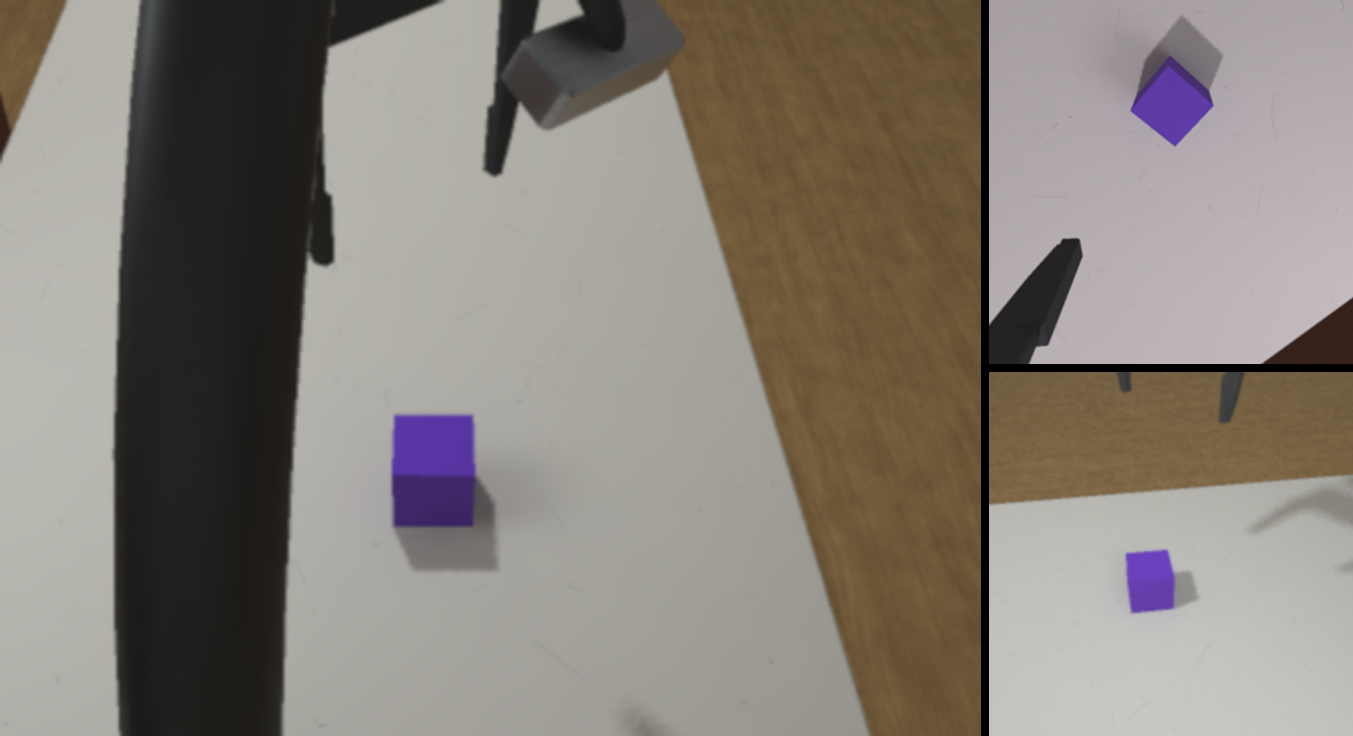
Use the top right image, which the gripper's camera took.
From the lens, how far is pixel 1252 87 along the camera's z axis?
33.3cm

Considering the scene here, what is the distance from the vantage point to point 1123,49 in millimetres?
320

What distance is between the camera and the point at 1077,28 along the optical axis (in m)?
0.313

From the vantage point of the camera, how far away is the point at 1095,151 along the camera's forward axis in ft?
1.208

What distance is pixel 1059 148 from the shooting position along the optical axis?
368mm

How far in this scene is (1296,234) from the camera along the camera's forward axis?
0.415 m

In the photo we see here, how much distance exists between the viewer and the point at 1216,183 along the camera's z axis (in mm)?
384

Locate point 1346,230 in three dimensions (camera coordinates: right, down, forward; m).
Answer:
(0.204, 0.056, 0.410)

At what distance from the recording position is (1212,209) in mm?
399

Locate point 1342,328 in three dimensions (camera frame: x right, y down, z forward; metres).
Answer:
(0.302, 0.258, 0.633)

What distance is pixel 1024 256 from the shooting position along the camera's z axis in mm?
435

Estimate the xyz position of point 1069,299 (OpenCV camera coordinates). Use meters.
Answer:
(-0.126, 0.145, 0.467)
